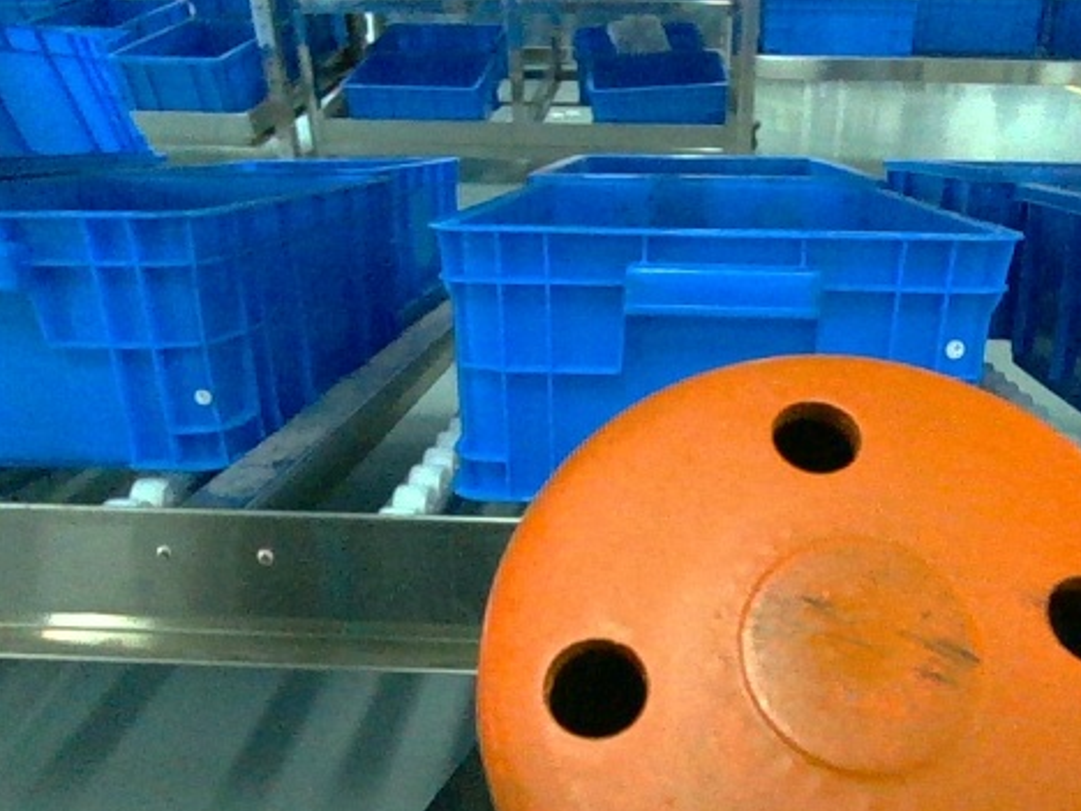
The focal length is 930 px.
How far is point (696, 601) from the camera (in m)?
0.078
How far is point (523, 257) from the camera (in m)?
0.494
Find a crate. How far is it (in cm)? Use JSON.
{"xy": [604, 292], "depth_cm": 49.9}
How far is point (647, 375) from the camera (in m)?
0.521
